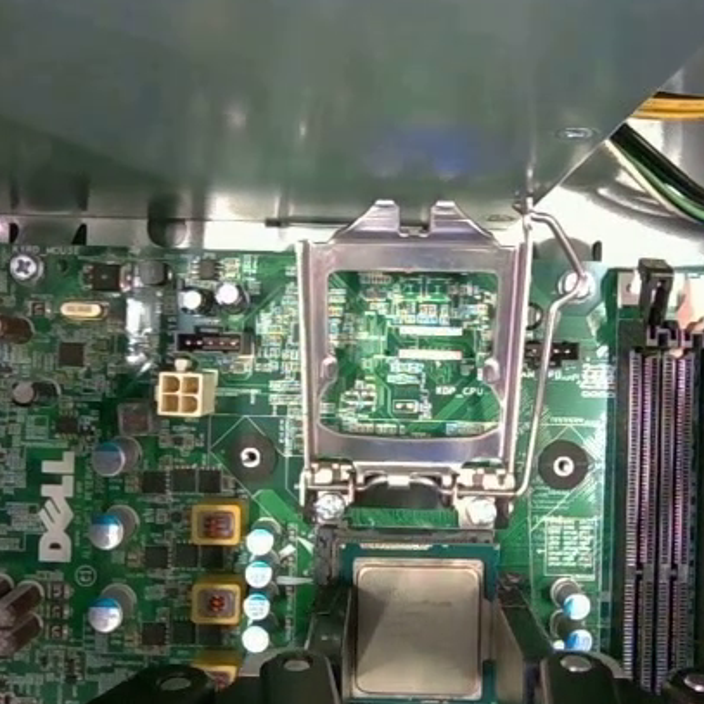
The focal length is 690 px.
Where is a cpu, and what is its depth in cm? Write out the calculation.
Location: (419, 627)
Edge pixels: (415, 701), (419, 559)
Size in the image = sqrt((419 - 415)^2 + (701 - 559)^2) = 142 px
Real size: about 3.4 cm
Distance from the camera = focal length * real size / size in the image = 690 * 3.4 / 142 = 16.5 cm
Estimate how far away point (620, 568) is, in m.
0.163
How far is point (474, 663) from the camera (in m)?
0.157
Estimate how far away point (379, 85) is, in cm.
8.4
